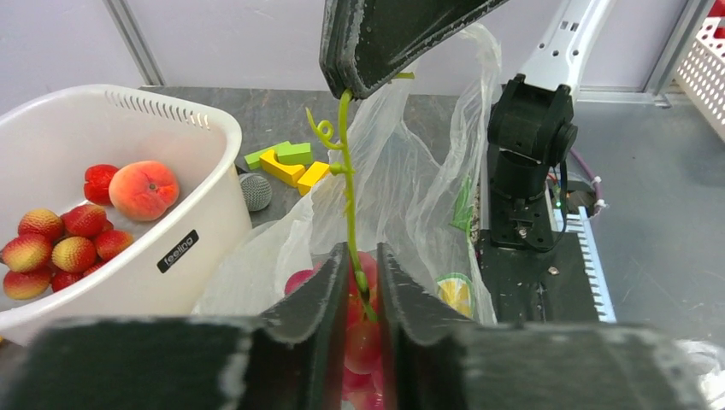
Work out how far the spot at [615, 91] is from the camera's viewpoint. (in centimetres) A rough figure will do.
66 cm
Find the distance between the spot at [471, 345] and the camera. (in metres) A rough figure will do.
0.03 m
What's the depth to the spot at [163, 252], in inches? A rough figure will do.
12 in
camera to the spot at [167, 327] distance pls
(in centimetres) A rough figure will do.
3 cm
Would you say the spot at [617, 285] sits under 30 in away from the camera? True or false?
true
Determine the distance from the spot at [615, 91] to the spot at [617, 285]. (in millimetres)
435 mm
